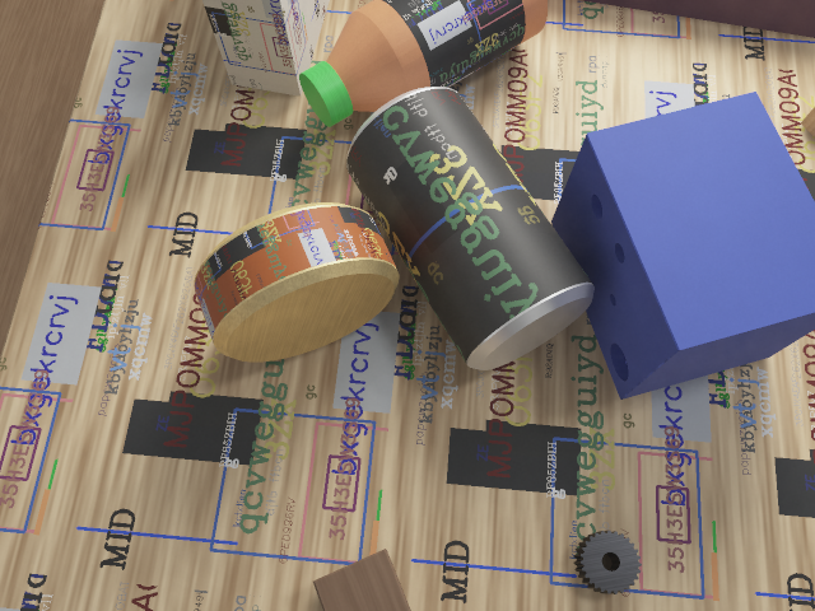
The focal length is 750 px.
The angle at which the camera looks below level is 70 degrees.
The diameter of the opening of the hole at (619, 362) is 0.7 inches.
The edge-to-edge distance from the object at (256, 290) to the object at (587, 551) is 5.3 inches.
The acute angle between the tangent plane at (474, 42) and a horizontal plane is 64 degrees.
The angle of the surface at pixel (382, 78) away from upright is 32 degrees.
